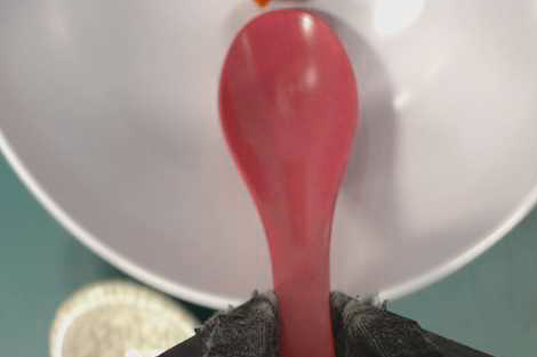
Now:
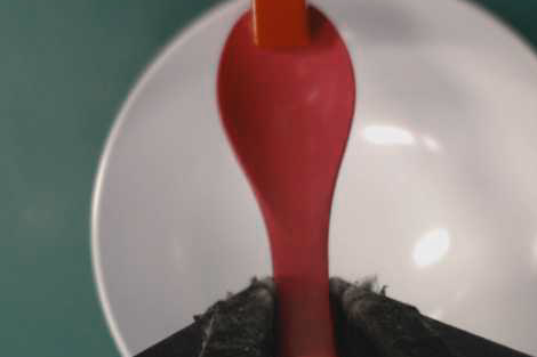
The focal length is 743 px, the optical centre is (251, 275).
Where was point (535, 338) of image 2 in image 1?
[526, 104]
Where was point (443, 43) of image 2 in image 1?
out of view
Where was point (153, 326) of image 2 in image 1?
[42, 110]
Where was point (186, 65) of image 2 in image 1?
out of view
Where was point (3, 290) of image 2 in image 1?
out of view
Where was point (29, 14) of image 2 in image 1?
out of view
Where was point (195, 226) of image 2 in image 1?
out of view
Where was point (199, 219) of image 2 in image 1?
out of view
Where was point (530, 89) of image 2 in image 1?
out of view
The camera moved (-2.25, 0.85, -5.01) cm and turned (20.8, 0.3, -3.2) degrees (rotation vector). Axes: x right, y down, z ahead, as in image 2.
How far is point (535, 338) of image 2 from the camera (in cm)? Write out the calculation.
Match in image 1: (526, 104)
Lens distortion: small
Corrected for the turn = (526, 104) rotated by (-20.8, -0.3, 3.2) degrees = (520, 393)
Shift in y = 393 - 338 = 55 px
Pixels from centre = 393 - 275 = 118 px
Depth = (focal length * move down - pixels from centre * move ahead) / shift = (743 * 0.85 - 118 * (-5.01)) / 55 = (631.55 - (-591.18)) / 55 = 1222.73 / 55 = 22.2 cm
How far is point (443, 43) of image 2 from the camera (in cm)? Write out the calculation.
Match in image 1: out of view, so can't triangulate
Estimated depth ~ 22.2 cm
